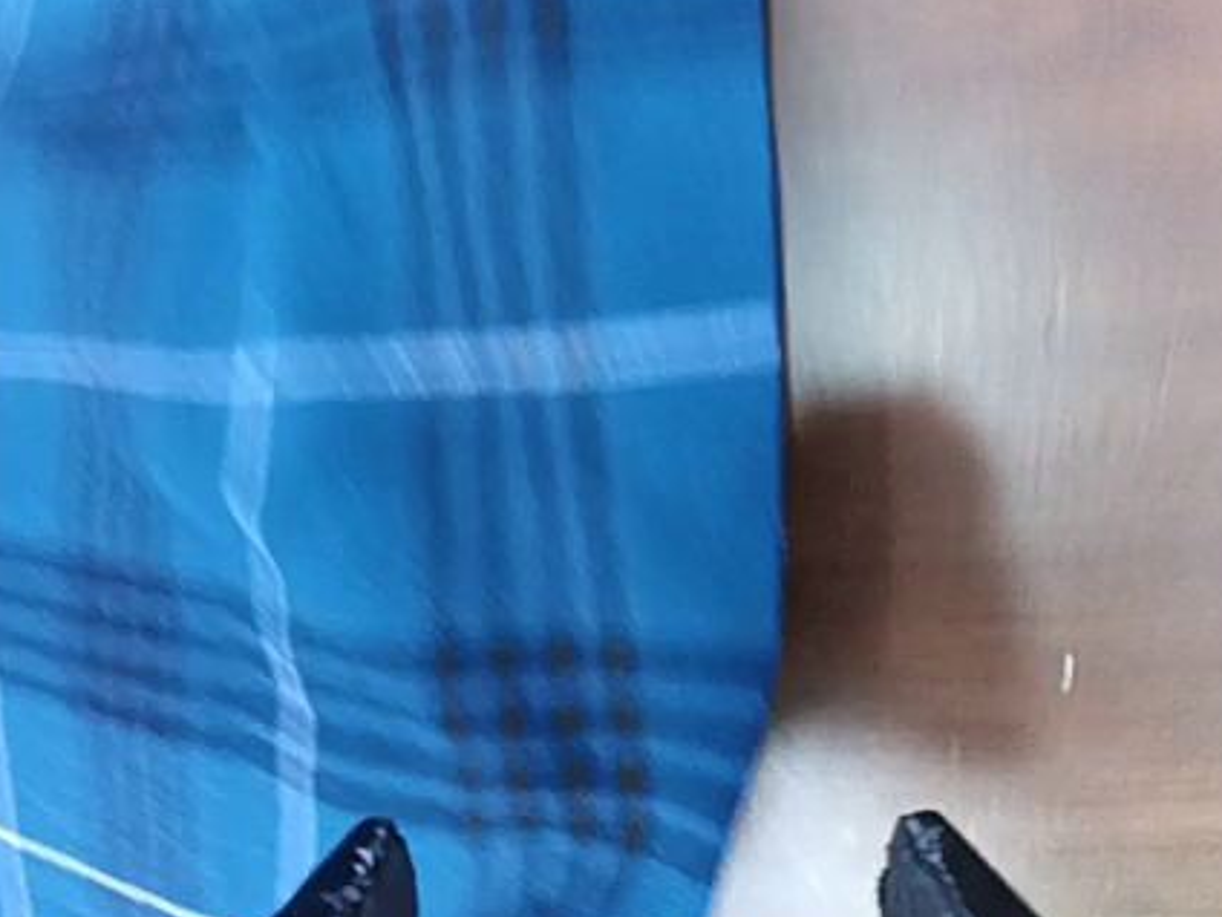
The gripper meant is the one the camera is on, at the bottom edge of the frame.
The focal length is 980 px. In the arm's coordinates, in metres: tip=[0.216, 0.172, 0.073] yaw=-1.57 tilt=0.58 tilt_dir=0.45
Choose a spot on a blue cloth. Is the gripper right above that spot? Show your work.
Blue cloth: pixel (237, 266)
Spot straight below the gripper: (754, 716)
Gap right in the picture ≈ -0.097 m
Gap up in the picture ≈ 0.081 m
Picture right, in the arm's axes = (cos(yaw), sin(yaw)) = (cos(-1.57), sin(-1.57)) = (0.001, -1.000)
Picture up, in the arm's axes = (-sin(yaw), cos(yaw)) = (1.000, 0.001)
Move = gap right × picture right + gap up × picture up = -0.097 × (0.001, -1.000) + 0.081 × (1.000, 0.001) = (0.081, 0.097) m
Goal = tip + move = (0.216, 0.172) + (0.081, 0.097) = (0.297, 0.269) m
Distance to move = √(0.081² + 0.097²) = 0.126 m
Lined up (within 0.02 m)? 0.126 ≥ 0.02, so no
